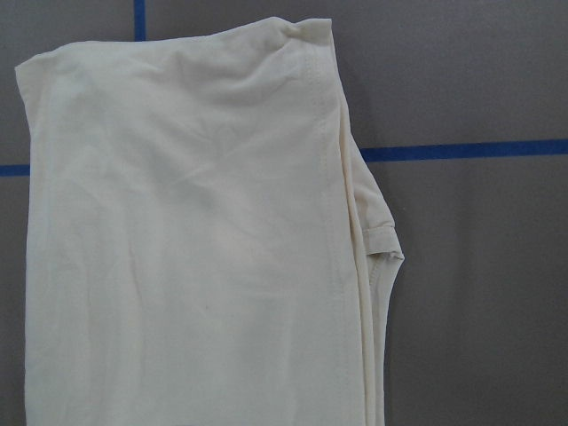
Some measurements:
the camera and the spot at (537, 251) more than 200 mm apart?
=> Yes.
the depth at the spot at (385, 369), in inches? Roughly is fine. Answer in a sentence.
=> Measured from the camera, the spot at (385, 369) is 12 in away.
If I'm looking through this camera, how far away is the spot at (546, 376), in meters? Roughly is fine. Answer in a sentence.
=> In camera coordinates, the spot at (546, 376) has a depth of 0.27 m.
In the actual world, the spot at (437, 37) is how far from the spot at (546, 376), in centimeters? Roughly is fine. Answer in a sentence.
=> The distance separating the spot at (437, 37) and the spot at (546, 376) is roughly 24 cm.
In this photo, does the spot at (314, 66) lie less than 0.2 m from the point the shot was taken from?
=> No.
